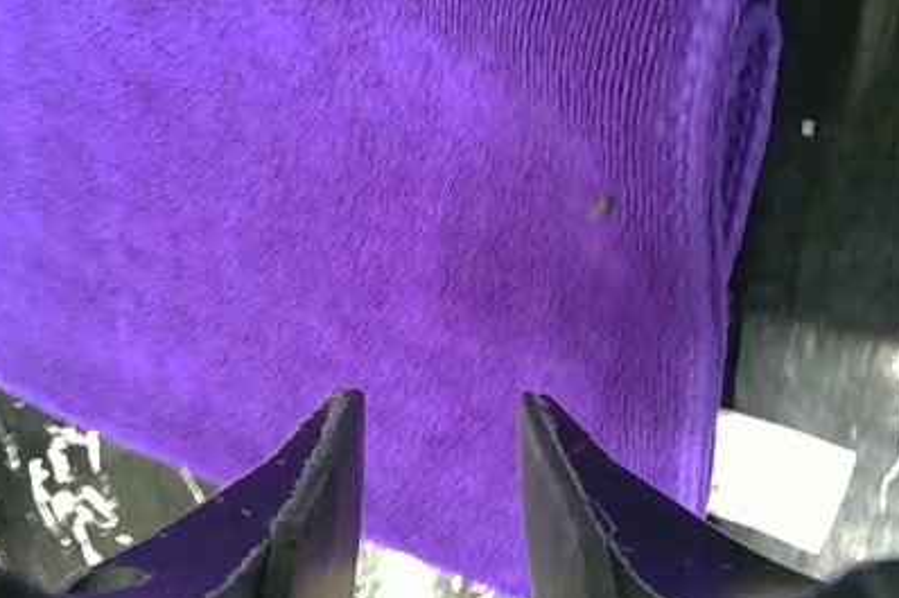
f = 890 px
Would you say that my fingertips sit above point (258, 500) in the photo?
Yes.
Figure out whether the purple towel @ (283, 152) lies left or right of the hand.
Left for the purple towel.
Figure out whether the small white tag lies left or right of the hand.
Right for the small white tag.
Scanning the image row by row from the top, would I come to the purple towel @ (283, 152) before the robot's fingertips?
Yes.
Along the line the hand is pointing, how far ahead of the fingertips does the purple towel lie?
About 2.0 in along the axis.
